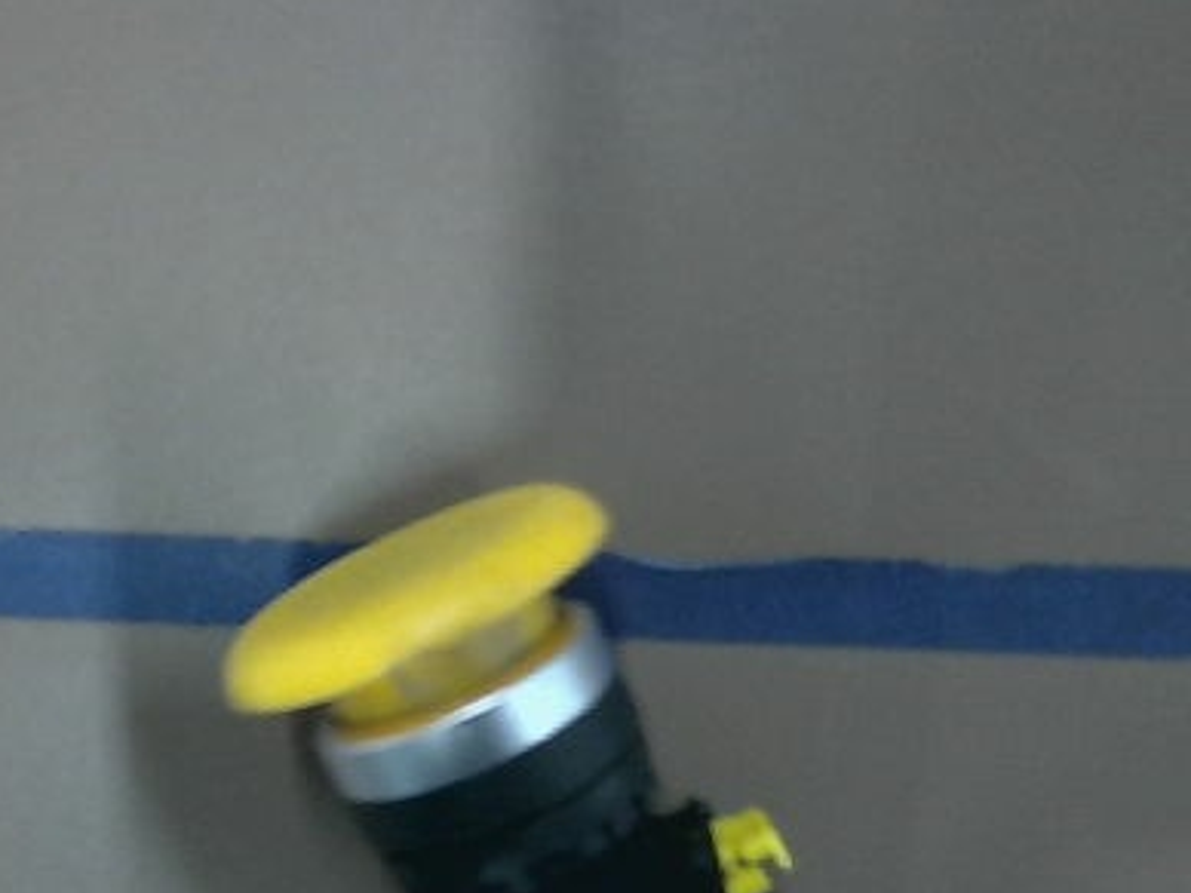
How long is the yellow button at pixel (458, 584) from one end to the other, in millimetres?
38 mm
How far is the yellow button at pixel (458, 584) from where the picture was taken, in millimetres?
123 mm
